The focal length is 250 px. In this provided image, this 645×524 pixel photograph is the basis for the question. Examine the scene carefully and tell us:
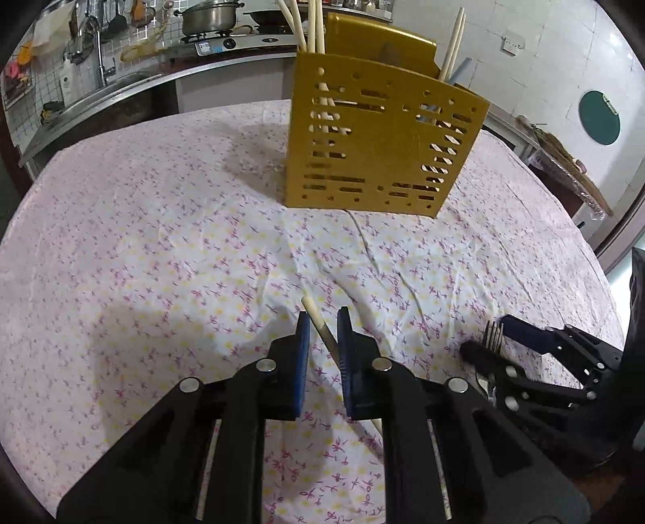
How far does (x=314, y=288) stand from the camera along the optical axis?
0.547 feet

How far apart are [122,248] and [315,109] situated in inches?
7.29

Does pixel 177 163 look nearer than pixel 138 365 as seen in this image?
No

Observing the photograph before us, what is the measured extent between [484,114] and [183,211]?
0.265 metres

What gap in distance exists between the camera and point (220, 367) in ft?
0.415

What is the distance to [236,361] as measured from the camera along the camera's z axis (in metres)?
0.130

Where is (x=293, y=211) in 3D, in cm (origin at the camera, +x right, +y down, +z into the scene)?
(-2.4, -3.9, 20.7)

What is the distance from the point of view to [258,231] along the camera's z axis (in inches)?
7.39

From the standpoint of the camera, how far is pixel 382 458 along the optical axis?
4.15 inches

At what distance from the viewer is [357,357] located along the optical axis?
84mm

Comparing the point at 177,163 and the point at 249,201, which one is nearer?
the point at 249,201

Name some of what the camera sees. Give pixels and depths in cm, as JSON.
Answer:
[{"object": "tablecloth", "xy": [161, 241], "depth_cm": 16.7}, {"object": "chopstick", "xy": [318, 322], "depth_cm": 14.3}, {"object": "partly filled yellow caddy", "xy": [379, 148], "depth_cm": 17.3}]

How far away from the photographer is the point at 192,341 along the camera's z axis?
0.432ft

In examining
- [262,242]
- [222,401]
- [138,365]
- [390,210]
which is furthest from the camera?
[390,210]

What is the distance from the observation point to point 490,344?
14.7 centimetres

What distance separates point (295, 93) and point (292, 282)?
12.6cm

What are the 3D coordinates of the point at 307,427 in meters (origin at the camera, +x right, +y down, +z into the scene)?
(-0.008, 0.094, 0.114)

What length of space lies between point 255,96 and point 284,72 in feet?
0.656
